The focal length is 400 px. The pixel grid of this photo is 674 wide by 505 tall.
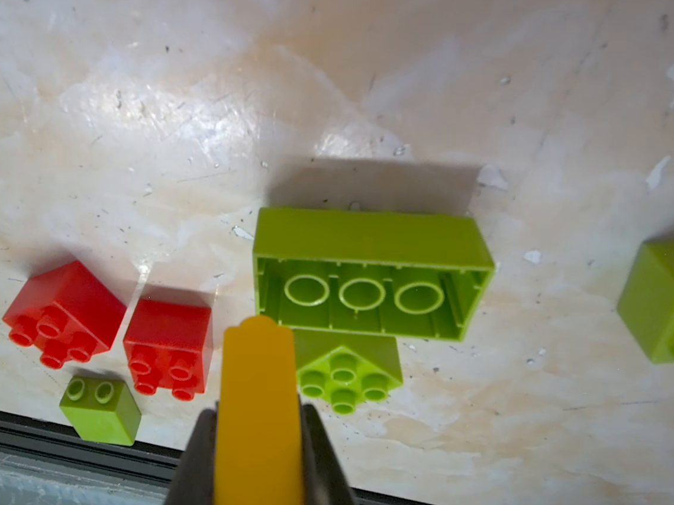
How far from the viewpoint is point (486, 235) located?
140 mm

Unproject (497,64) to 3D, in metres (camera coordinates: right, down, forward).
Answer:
(0.038, -0.043, 0.102)

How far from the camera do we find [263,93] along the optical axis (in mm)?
102

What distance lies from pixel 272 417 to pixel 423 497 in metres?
0.25

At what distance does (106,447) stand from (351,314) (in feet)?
0.76

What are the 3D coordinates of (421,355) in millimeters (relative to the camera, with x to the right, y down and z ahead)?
(33, 39, 185)

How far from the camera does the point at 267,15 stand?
89 mm

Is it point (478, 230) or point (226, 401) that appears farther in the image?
point (478, 230)

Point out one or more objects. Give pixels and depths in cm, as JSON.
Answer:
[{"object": "long lime brick", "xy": [370, 274], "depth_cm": 12.0}, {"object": "yellow brick", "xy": [255, 452], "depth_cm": 7.4}]

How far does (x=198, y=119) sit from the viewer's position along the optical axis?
105mm

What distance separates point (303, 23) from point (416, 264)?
65 millimetres

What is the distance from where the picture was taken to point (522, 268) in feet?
0.49

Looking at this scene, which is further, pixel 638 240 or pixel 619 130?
pixel 638 240

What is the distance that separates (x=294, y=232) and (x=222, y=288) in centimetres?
5.3

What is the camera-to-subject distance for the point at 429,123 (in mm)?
111

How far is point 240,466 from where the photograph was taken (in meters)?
0.07

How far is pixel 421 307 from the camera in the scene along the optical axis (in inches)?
5.07

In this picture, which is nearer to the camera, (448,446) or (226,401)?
(226,401)
